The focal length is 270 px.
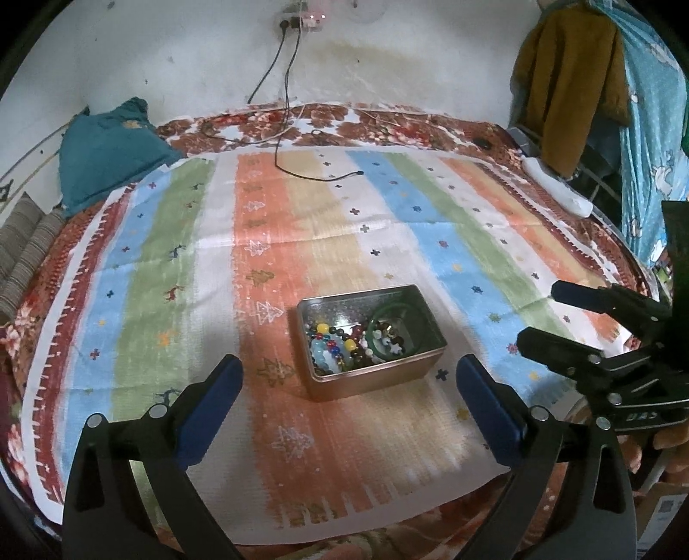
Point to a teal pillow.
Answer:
(103, 160)

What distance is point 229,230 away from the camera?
425mm

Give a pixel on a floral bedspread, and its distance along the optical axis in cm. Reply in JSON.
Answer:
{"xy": [388, 125], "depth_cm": 89.4}

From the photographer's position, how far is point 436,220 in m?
0.53

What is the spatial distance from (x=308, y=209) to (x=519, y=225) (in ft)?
1.81

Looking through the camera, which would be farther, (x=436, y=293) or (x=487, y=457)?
(x=436, y=293)

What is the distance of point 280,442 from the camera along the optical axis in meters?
0.22

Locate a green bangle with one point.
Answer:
[390,306]

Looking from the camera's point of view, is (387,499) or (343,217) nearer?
(387,499)

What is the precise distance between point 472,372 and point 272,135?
2.894ft

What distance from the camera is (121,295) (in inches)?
11.88

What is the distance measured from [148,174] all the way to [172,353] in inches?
22.30

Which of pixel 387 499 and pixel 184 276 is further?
pixel 184 276

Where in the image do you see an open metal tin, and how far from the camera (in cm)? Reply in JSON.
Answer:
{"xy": [426, 315], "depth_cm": 28.8}

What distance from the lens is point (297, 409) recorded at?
25.0 centimetres

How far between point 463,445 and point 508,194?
2.645 ft

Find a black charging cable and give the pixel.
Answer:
[320,178]

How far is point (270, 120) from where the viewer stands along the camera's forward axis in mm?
804

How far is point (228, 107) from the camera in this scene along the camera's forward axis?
80.5cm

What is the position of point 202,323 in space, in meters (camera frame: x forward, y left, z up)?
(0.299, 0.187, -0.050)

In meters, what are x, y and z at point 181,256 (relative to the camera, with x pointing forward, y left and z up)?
(0.368, 0.274, 0.044)

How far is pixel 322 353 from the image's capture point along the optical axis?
30.2cm

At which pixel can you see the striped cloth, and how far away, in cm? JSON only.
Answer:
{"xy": [302, 224], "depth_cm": 46.4}
